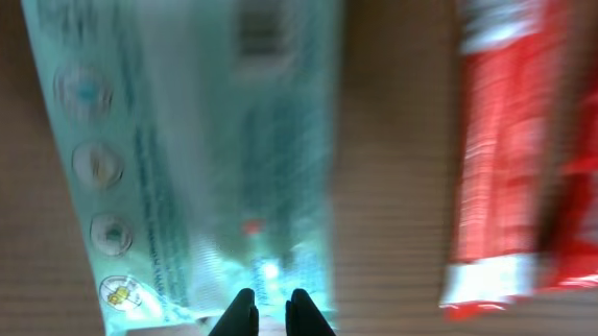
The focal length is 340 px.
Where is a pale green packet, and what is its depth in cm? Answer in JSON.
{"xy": [188, 82], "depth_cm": 9.7}
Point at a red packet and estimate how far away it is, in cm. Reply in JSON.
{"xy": [512, 26], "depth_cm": 9.8}
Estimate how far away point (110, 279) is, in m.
0.12
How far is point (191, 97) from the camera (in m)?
0.10
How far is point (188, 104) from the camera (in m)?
0.10
